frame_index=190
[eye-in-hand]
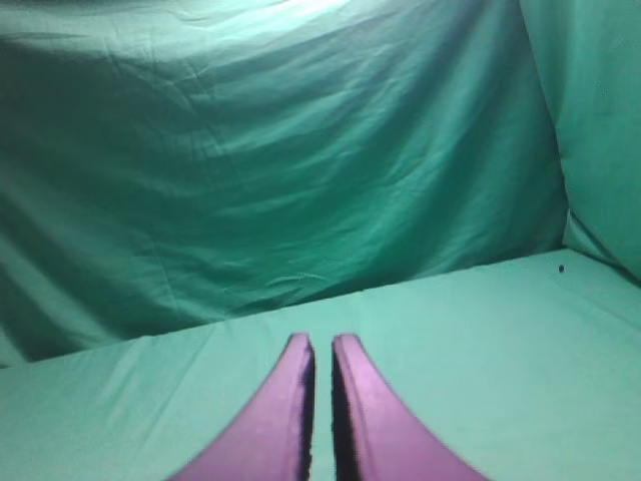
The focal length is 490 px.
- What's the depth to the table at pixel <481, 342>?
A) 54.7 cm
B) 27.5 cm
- A
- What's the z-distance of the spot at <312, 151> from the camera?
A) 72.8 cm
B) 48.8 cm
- A
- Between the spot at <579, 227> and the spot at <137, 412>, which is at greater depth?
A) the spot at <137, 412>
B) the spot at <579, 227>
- B
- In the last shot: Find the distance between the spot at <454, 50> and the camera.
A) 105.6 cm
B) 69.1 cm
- B
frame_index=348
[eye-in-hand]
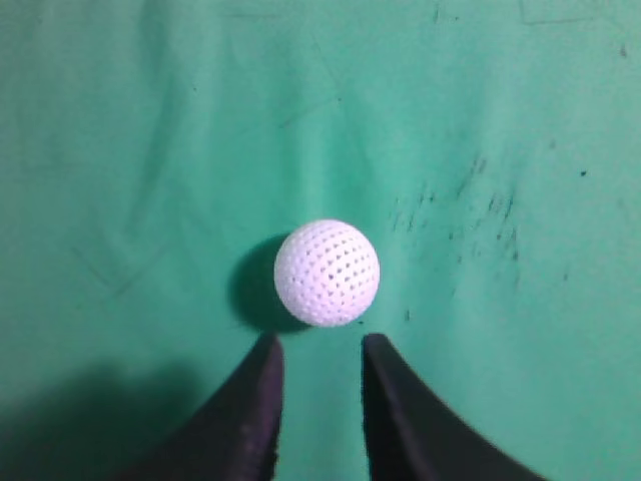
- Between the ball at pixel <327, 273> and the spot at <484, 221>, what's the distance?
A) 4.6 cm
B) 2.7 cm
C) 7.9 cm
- C
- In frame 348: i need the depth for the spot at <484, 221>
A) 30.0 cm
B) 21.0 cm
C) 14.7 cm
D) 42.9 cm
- B
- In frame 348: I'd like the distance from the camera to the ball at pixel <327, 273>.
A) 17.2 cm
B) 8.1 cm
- A
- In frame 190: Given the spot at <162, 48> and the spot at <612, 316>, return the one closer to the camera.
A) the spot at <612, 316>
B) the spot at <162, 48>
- A
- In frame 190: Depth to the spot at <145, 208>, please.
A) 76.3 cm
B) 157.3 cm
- A
